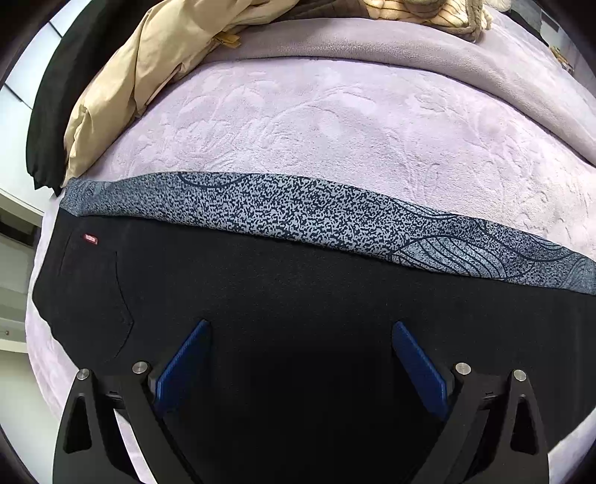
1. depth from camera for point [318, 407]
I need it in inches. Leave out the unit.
3.8
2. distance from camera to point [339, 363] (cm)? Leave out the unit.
10.3
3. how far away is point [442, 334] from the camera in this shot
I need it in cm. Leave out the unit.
9.8
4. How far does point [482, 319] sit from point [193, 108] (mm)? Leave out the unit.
281
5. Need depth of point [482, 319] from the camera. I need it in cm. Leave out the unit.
9.5
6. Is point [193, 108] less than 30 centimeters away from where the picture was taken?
yep
